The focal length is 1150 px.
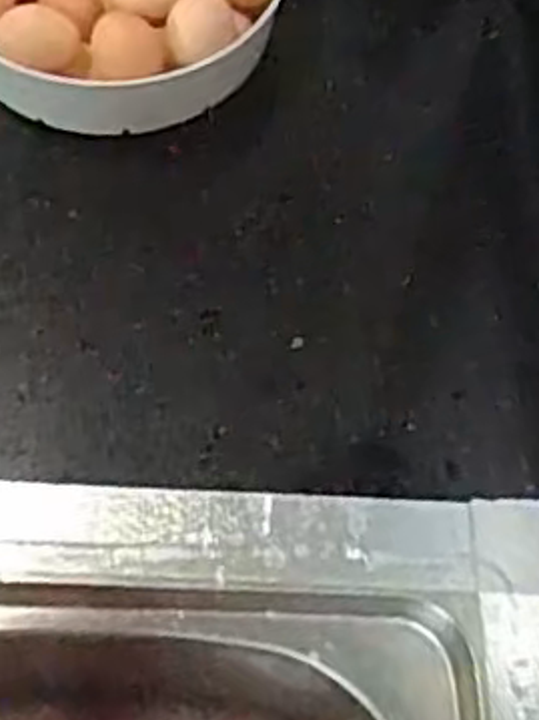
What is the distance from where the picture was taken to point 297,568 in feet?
1.96

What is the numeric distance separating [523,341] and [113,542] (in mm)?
245

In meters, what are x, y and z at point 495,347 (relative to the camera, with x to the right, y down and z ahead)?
(0.123, -0.008, 0.645)

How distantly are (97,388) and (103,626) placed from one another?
0.12m

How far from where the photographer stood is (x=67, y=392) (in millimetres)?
633

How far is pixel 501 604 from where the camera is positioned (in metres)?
0.59

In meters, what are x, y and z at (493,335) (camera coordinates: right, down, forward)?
(0.122, -0.014, 0.647)

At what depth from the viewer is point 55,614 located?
0.60 meters

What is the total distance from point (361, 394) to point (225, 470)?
8.6 centimetres

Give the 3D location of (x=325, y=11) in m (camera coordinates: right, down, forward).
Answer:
(0.039, -0.235, 0.761)

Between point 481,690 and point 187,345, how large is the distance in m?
0.23

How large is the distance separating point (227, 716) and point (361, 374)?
0.751 feet

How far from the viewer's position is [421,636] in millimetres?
595

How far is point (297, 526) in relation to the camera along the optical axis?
23.87 inches

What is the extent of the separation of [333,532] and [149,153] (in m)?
0.26

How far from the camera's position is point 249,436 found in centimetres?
62.8

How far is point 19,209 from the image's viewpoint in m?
0.69

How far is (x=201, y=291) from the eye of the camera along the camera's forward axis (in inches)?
26.30
